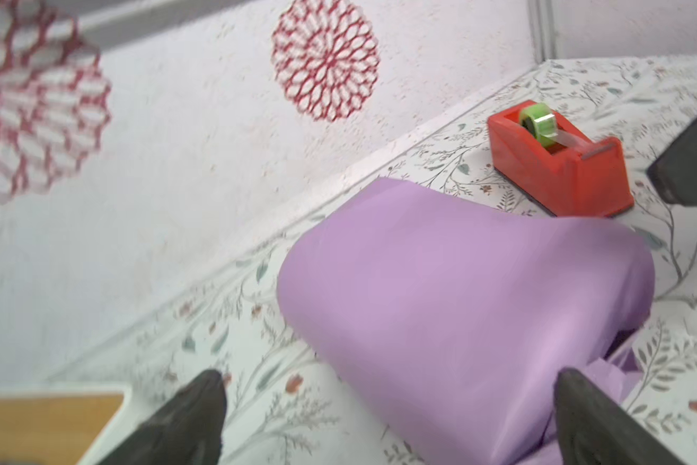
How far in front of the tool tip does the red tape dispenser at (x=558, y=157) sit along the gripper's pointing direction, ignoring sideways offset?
23.5 cm
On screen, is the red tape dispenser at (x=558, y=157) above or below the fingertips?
Above
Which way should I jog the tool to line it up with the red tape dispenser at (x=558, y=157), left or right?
Right
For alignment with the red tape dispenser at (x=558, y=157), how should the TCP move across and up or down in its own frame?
Right by 14.5 cm / down by 3.5 cm
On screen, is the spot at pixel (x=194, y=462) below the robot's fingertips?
Yes
